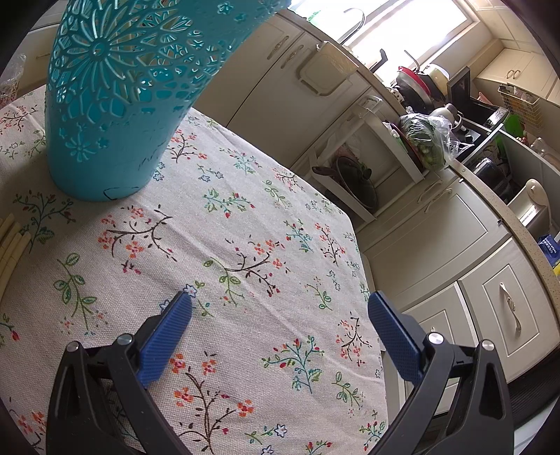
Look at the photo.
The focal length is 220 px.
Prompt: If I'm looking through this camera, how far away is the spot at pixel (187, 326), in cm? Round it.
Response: 9

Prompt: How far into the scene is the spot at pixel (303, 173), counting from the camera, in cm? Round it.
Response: 84

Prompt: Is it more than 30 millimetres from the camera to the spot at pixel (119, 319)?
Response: Yes.

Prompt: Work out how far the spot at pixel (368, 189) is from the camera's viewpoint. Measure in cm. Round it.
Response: 88

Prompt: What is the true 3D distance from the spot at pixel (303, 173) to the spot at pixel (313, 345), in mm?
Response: 781

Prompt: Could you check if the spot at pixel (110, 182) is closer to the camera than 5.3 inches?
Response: Yes.

